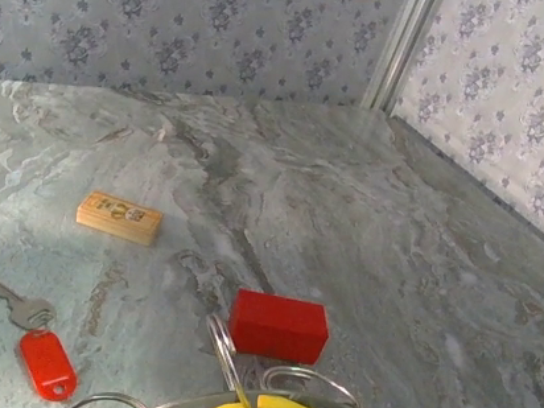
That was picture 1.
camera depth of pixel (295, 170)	0.567 m
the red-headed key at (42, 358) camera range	0.279 m
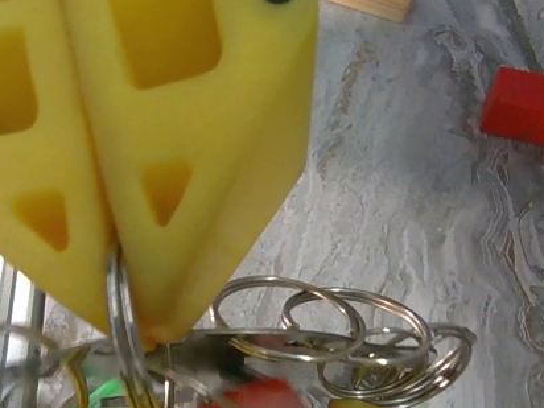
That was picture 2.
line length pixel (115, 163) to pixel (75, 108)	0.007 m
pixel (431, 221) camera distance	0.301 m
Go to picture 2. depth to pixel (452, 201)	0.308 m
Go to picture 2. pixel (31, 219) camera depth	0.050 m
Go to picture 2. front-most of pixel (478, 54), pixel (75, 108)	pixel (75, 108)
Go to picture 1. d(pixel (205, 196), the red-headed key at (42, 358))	0.228 m
